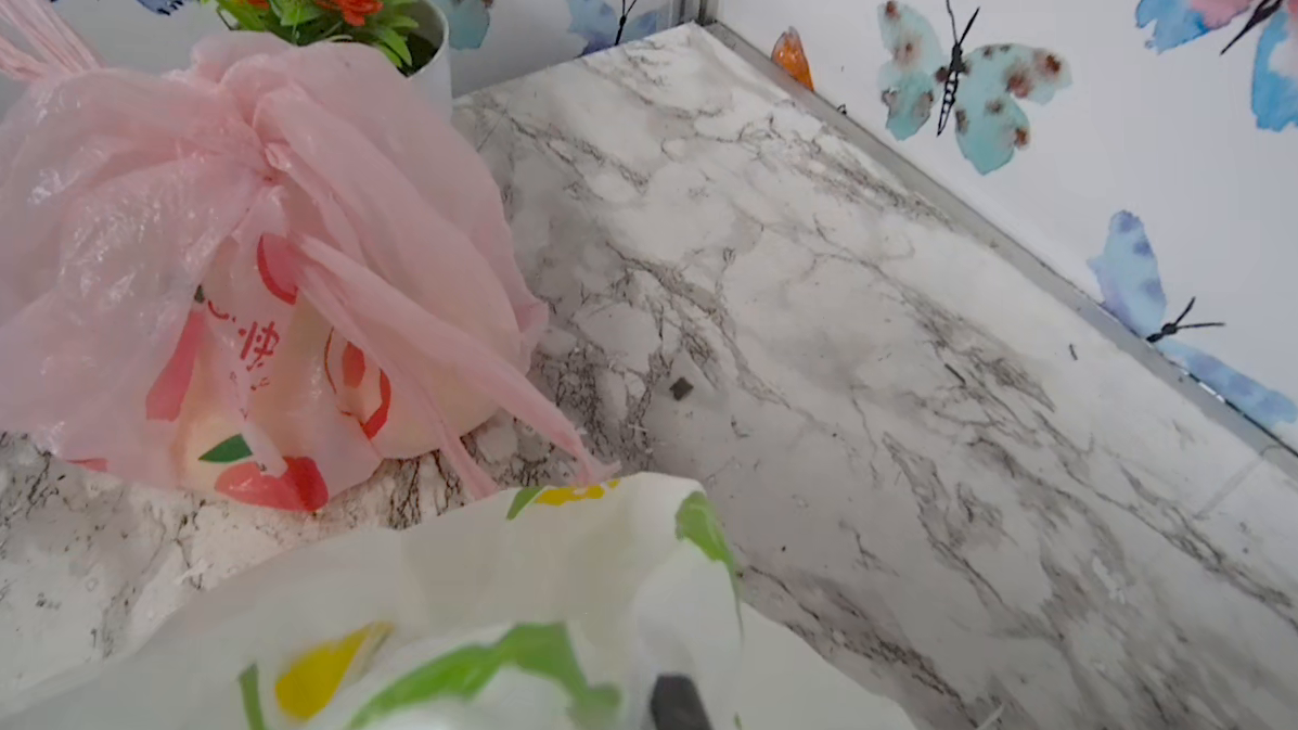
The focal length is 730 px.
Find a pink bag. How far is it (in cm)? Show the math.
Pixel: (252, 309)
Edges: (158, 484), (294, 48)
Apparent span = sqrt((294 - 158)**2 + (484 - 48)**2) = 457 px
Actual span ~ 17.9 cm
Distance = focal length * actual span / apparent span = 730 * 17.9 / 457 = 28.6 cm
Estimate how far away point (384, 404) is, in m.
0.328
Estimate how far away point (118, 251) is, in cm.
26.4
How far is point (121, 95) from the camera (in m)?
0.266
